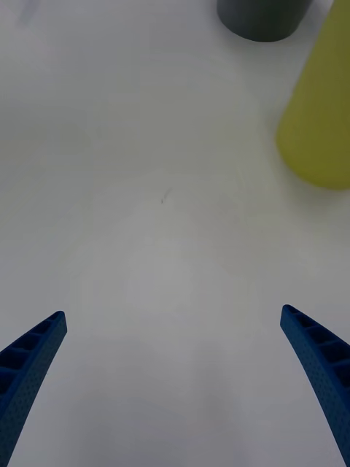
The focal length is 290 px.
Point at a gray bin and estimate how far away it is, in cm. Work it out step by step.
Position in the image: (263, 18)
Opposite edges: (221, 21), (301, 21)
Span in the image = 301 - 221 = 80 px
Physical span ~ 13.6 cm
Depth = focal length * physical span / span in the image = 290 * 13.6 / 80 = 49.3 cm
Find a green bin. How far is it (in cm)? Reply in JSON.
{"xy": [321, 109], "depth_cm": 31.7}
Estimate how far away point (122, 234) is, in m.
0.369
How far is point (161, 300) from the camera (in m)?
0.348
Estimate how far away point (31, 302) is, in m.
0.327
